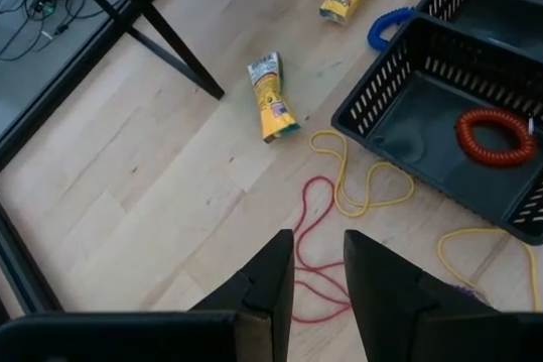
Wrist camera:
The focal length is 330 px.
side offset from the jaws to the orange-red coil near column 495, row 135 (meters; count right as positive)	+0.153
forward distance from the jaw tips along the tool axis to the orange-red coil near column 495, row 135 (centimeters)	15.6
